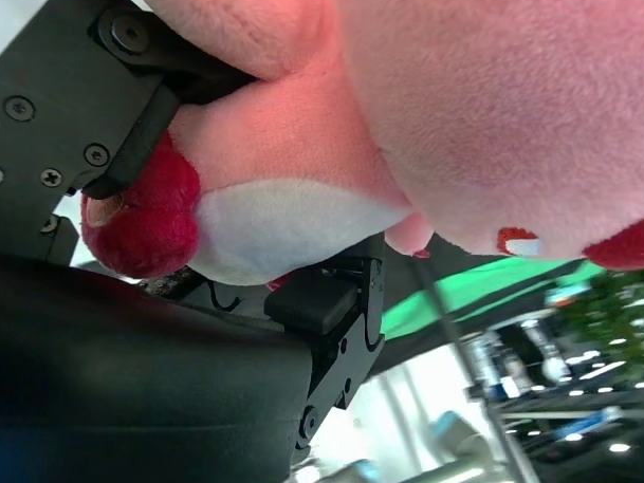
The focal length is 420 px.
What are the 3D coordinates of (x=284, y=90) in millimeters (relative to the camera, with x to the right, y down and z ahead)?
(-7, -29, 80)

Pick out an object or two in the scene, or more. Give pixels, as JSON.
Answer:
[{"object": "doll", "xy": [425, 121]}]

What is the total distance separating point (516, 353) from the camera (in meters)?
2.994

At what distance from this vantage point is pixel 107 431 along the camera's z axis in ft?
0.183

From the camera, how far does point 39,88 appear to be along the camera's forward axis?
0.063 metres

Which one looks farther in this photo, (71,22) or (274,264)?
(274,264)

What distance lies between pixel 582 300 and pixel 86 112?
13.889ft

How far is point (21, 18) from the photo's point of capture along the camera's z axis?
191 mm

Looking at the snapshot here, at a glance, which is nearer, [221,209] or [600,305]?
[221,209]

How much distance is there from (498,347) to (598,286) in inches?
46.44

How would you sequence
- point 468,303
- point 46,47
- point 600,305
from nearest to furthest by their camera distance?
point 46,47 < point 468,303 < point 600,305

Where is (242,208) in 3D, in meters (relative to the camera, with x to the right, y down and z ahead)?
(-0.016, -0.007, 0.085)

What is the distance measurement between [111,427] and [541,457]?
4.894 metres

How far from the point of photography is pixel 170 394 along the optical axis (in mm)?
61

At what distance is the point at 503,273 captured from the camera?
2.513 feet

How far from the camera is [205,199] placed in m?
0.086

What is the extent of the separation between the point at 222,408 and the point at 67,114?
53 mm

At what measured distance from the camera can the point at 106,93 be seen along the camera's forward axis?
6.9cm
